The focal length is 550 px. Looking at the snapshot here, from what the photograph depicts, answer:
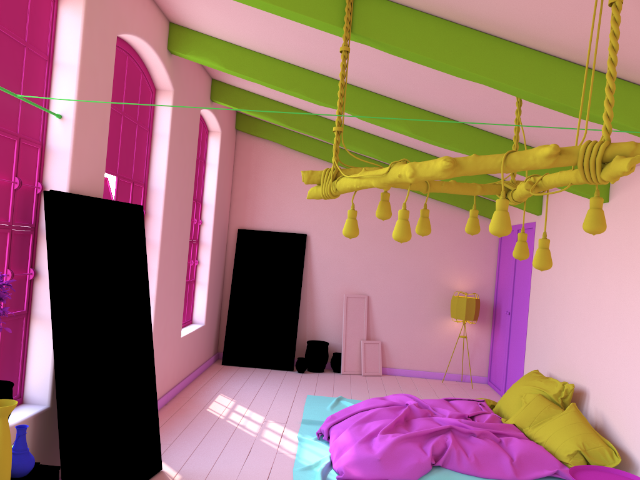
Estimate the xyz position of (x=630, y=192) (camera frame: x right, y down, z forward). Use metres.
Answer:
(2.81, -0.49, 5.02)

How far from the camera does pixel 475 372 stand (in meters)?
9.10

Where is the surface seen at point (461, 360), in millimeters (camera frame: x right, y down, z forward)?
(2327, 1872, 9109)

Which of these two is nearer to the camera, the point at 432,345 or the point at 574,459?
the point at 574,459

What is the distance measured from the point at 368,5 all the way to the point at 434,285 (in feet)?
20.4

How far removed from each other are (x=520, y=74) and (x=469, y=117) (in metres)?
1.78

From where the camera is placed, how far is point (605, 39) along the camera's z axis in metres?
3.09

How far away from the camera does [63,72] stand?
389cm

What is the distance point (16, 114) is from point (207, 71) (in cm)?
389

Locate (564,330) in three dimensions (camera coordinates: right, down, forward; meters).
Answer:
(2.74, 0.94, 6.22)

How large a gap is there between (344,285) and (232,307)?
1864 mm

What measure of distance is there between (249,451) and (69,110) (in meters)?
3.36

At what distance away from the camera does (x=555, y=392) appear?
5.63 metres

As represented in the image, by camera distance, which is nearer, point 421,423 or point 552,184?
point 552,184

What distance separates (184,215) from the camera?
6707mm

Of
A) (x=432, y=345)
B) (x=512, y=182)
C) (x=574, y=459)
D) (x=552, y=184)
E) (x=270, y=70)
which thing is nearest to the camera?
(x=552, y=184)

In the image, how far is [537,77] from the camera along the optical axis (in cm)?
348

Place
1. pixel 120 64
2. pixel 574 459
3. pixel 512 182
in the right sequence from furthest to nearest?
pixel 120 64
pixel 574 459
pixel 512 182

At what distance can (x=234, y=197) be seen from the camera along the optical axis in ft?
30.5

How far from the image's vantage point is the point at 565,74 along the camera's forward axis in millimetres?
3469

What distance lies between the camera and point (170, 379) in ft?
22.0

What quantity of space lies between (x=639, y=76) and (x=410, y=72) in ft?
5.87

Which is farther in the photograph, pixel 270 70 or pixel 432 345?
pixel 432 345
